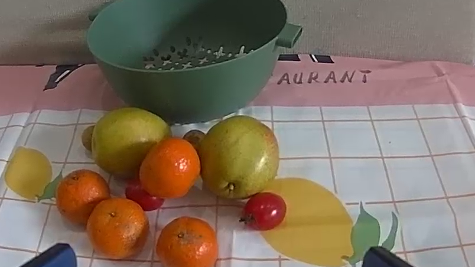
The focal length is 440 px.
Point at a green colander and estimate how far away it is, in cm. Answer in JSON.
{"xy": [185, 51], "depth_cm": 51.2}
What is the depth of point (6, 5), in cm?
51.0
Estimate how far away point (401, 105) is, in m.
0.420
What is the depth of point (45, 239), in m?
0.338
